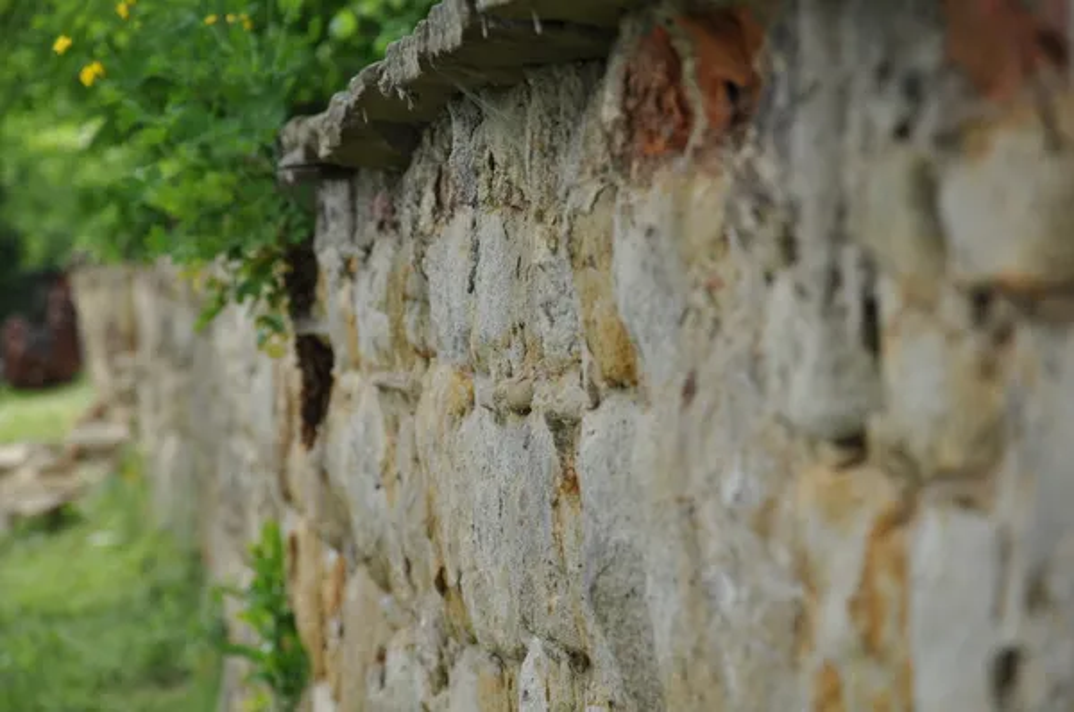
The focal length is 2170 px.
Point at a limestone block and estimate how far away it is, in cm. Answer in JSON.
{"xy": [600, 292], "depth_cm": 227.8}
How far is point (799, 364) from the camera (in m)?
1.870
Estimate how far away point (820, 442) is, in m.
1.868
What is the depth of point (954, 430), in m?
1.732
